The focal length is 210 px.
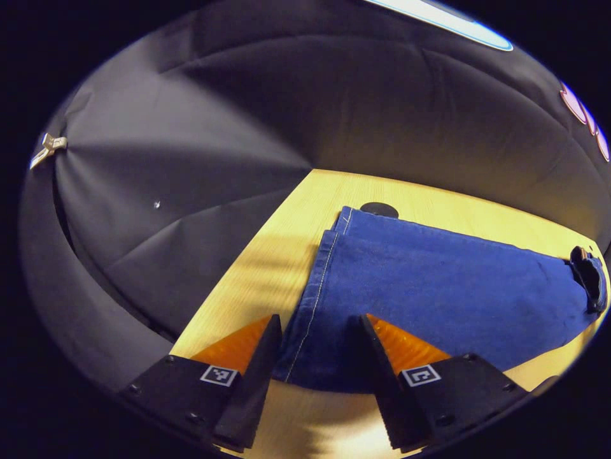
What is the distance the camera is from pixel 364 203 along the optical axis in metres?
0.284

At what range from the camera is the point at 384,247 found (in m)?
0.192

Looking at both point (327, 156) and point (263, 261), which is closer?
point (263, 261)

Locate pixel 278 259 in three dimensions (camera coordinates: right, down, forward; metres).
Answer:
(-0.028, 0.034, 0.205)

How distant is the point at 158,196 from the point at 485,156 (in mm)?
595

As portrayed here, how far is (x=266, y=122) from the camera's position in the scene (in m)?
0.293

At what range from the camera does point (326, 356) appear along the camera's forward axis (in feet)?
0.370

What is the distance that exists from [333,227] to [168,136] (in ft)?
1.105

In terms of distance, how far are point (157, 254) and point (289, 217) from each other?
12.63 inches

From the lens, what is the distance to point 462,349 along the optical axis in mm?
94

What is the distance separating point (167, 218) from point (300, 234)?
0.314 m

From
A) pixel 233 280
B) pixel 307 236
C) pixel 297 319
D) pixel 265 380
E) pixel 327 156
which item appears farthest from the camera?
pixel 327 156

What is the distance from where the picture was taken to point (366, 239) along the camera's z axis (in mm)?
208

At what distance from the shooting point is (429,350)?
7.2cm

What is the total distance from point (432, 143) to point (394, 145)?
63 millimetres

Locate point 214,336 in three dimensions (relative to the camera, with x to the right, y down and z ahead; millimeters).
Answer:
(-75, 96, 130)

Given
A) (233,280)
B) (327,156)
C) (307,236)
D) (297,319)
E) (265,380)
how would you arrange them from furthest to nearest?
(327,156)
(307,236)
(233,280)
(297,319)
(265,380)

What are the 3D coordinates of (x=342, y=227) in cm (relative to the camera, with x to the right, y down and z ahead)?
(4.2, -0.3, 22.8)

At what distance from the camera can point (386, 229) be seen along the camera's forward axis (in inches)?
8.60

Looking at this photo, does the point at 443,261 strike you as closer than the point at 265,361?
No

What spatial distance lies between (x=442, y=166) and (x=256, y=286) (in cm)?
34.4

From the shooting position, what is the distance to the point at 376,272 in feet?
0.555

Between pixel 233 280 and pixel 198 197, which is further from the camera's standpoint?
pixel 198 197
